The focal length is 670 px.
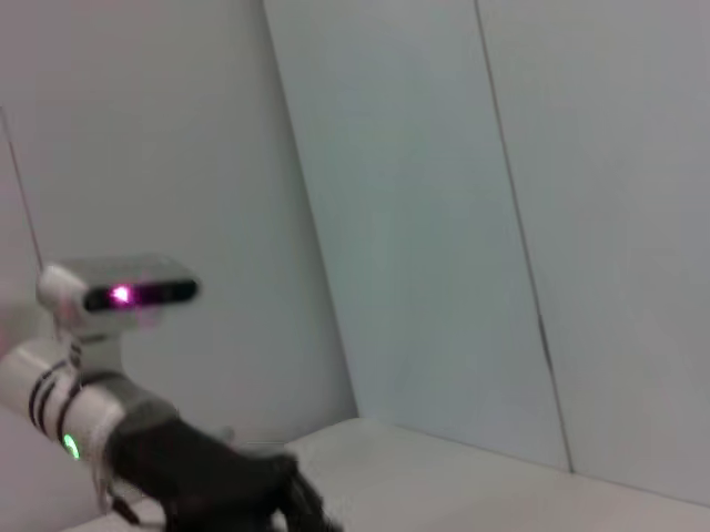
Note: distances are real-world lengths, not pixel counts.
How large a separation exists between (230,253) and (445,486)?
0.442 meters

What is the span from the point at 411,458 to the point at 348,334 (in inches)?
9.51

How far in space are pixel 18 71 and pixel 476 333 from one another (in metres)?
0.619

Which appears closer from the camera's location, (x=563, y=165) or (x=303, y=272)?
(x=563, y=165)

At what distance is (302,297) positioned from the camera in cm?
100.3

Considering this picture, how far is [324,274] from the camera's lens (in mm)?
1021

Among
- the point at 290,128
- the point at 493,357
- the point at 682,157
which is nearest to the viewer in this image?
the point at 682,157

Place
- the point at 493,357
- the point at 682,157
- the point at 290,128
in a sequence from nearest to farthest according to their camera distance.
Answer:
the point at 682,157, the point at 493,357, the point at 290,128

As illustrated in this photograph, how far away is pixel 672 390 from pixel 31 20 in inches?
31.72

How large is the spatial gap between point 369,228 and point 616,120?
39.0 centimetres

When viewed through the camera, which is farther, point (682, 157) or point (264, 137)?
point (264, 137)

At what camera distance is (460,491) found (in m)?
0.687

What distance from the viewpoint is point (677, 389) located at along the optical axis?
570 mm

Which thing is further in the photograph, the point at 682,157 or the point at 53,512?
the point at 53,512

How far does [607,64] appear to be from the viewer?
55.6 cm

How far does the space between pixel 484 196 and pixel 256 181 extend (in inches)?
15.38

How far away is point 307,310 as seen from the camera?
1006 mm

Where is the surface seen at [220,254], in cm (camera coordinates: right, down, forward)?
(-19.9, -1.9, 94.0)

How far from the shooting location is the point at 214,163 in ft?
3.077

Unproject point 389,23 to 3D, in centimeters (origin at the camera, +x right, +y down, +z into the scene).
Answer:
(3.1, -27.9, 77.1)

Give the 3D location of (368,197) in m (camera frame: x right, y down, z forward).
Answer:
(0.008, -0.091, 0.875)

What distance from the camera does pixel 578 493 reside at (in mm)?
644

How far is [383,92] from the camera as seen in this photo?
805mm
